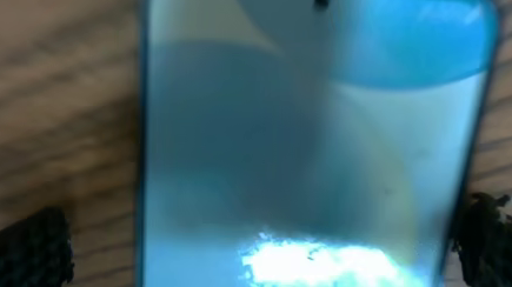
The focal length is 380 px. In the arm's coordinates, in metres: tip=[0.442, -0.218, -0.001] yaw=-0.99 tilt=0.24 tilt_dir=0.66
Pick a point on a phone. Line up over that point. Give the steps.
Phone: at (317, 69)
Where the gripper would land: (250, 227)
Offset right in the picture: about 0.015 m
Offset up in the picture: about 0.041 m
Picture right, in the arm's axes = (cos(yaw), sin(yaw)) = (cos(-0.99), sin(-0.99)) = (0.549, -0.836)
Picture up, in the arm's axes = (-sin(yaw), cos(yaw)) = (0.836, 0.549)
Move = offset right * picture right + offset up * picture up = 0.015 * (0.549, -0.836) + 0.041 * (0.836, 0.549) = (0.043, 0.010) m
Target = tip + move = (0.442, -0.218) + (0.043, 0.010) = (0.485, -0.208) m
Length of the move = sqrt(0.043^2 + 0.010^2) = 0.044 m
Lined up already (within 0.02 m)? 0.044 >= 0.02, so no
